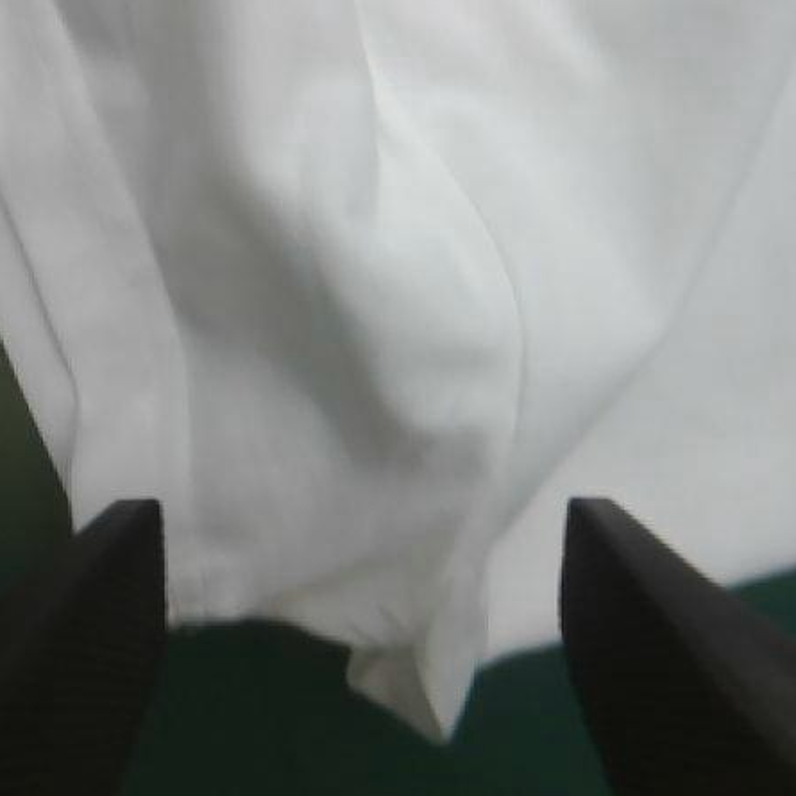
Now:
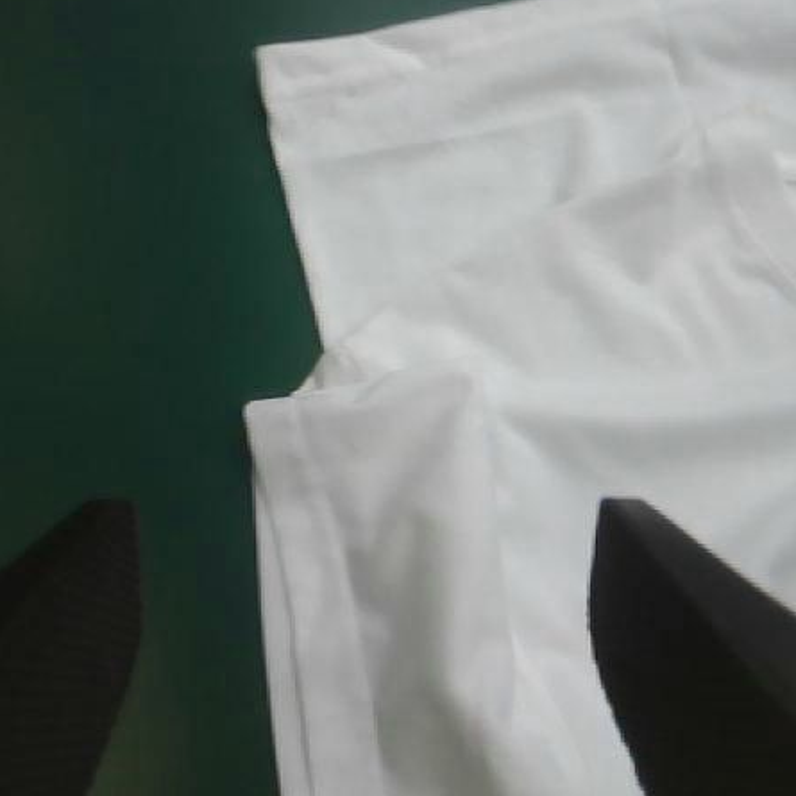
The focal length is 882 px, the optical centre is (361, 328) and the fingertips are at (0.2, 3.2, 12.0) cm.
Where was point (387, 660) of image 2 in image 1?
[149, 148]
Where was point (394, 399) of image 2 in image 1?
out of view
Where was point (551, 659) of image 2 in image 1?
[449, 102]
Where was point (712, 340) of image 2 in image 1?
out of view
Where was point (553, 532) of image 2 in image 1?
out of view
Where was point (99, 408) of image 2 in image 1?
out of view
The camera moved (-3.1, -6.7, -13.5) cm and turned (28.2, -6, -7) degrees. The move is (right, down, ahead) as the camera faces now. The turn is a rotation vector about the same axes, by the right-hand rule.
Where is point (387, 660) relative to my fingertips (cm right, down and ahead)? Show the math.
In image 1: (149, 148)
Lens distortion: small
With the camera's turn undone = (149, 148) rotated by (-28.2, 6, 7) degrees = (240, 571)
Shift in x = 240 - 387 = -147 px
Pixels from centre = 240 - 361 = -121 px
Depth = (focal length · move right - pixels from centre · move ahead) / shift = (882 · (-3.1) - (-121) · (-13.5)) / (-147) = (-2734.2 - 1633.5) / (-147) = -4367.7 / (-147) = 29.7 cm
Right of the camera = (x - centre x) · depth / focal length = (387 - 361) · 29.7 / 882 = 0.9 cm
Down from the camera = (y - centre y) · depth / focal length = (660 - 328) · 29.7 / 882 = 11.2 cm
From the fingertips = (right, down, depth) - fingertips = (0.9, 11.2, 29.7) - (0.2, 3.2, 12.0) = (0.7, 8.0, 17.7) cm
If I closed now, would that point be between the fingertips? no
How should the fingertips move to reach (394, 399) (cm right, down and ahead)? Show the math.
In image 1: out of view, so can't triangulate
Estimated depth ≈ 32.2 cm
Right of the camera = (x - centre x) · depth / focal length = (394 - 361) · 32.2 / 882 = 1.2 cm
Down from the camera = (y - centre y) · depth / focal length = (399 - 328) · 32.2 / 882 = 2.6 cm
From the fingertips = (right, down, depth) - fingertips = (1.2, 2.6, 32.2) - (0.2, 3.2, 12.0) = (1.0, -0.6, 20.2) cm
If I closed now, would that point be between the fingertips? no
